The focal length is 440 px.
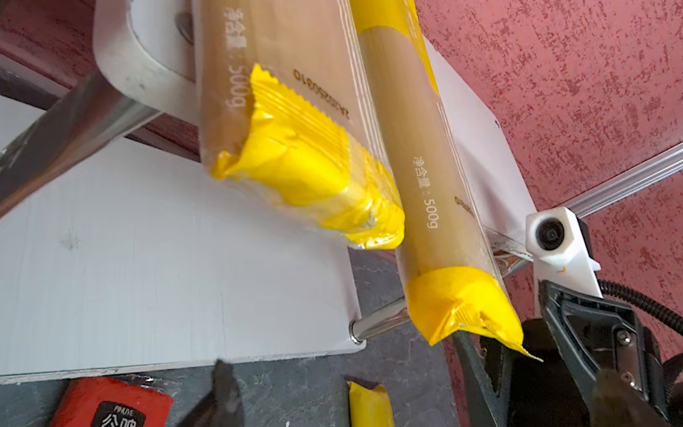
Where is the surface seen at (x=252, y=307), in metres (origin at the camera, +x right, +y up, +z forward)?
(-0.089, -0.089, 0.511)

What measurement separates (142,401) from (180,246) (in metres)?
0.125

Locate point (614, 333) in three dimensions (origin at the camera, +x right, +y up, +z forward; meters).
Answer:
(0.145, -0.060, 0.224)

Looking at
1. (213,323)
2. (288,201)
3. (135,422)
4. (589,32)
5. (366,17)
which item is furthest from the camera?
(589,32)

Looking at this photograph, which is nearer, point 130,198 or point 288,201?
point 288,201

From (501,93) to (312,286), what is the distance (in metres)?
0.359

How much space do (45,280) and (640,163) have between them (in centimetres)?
93.1

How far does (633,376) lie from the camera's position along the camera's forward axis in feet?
0.703

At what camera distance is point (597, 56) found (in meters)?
0.547

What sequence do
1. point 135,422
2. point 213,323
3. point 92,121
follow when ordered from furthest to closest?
1. point 213,323
2. point 135,422
3. point 92,121

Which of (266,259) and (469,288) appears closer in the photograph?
(469,288)

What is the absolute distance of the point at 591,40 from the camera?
0.522 meters

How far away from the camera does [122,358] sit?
39.5cm

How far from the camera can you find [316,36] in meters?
0.141

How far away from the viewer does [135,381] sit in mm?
441

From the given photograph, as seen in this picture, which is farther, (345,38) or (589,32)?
(589,32)

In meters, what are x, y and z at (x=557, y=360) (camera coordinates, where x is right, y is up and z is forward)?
(0.128, -0.081, 0.257)

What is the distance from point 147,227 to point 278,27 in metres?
0.365

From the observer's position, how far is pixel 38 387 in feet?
1.340

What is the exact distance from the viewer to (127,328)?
405 mm

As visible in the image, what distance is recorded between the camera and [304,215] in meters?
0.132

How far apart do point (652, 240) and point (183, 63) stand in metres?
0.928

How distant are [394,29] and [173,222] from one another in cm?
33.0
